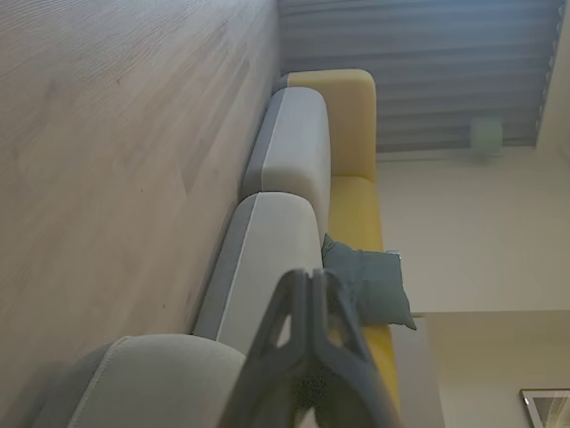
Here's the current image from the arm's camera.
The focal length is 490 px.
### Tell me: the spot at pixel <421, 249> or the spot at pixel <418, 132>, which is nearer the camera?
The spot at pixel <421, 249>.

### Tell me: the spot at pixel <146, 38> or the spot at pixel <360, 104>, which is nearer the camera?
The spot at pixel <146, 38>.

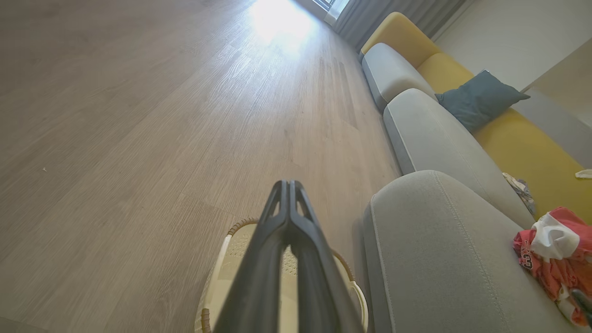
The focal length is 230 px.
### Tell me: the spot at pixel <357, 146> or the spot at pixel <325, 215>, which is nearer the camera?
The spot at pixel <325, 215>.

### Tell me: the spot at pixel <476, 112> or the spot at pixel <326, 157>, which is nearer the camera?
The spot at pixel <326, 157>.

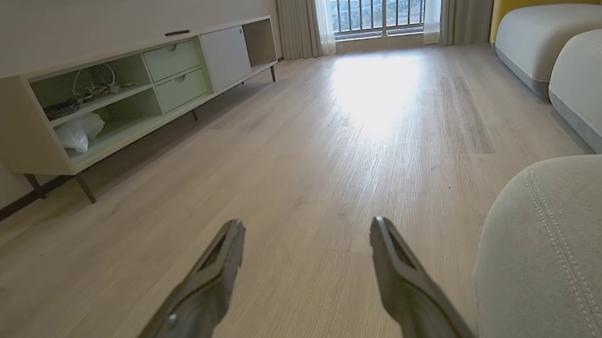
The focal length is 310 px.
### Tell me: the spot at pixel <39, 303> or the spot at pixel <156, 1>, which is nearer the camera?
The spot at pixel <39, 303>.

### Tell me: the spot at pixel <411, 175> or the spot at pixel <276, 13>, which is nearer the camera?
The spot at pixel <411, 175>.

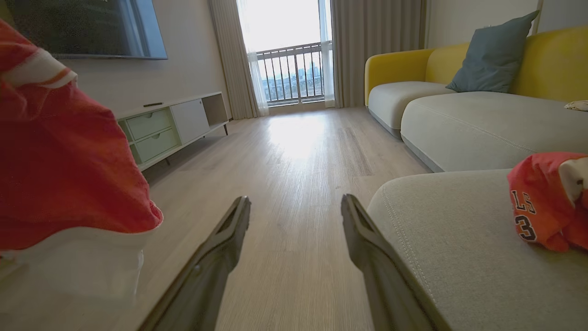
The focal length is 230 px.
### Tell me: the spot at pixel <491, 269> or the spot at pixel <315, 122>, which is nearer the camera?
The spot at pixel <491, 269>.

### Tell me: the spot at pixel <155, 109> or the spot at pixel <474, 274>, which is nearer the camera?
The spot at pixel <474, 274>.

